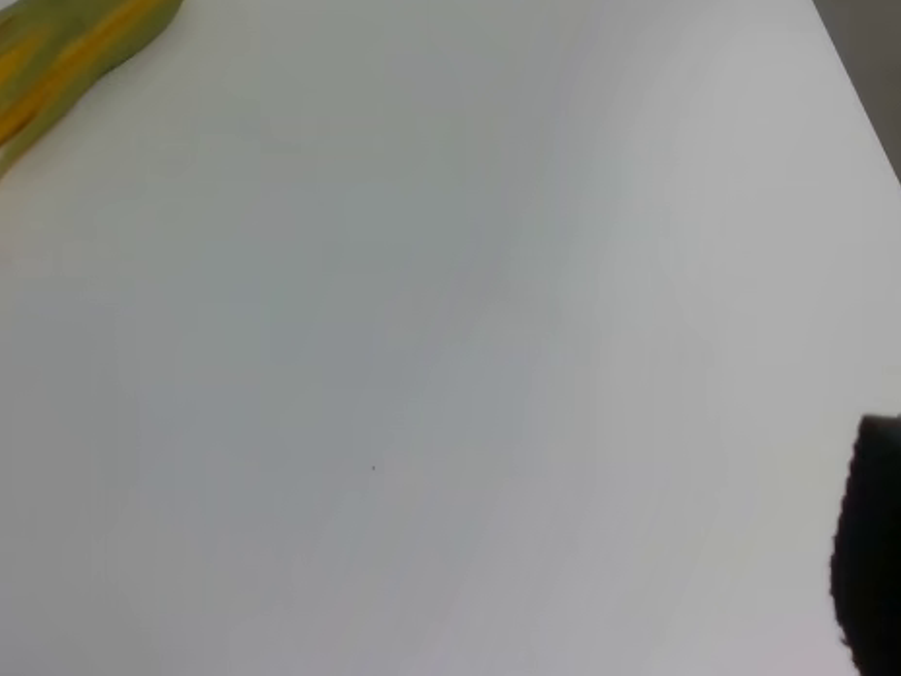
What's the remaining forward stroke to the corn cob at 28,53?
37.2 centimeters
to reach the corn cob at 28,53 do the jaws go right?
No
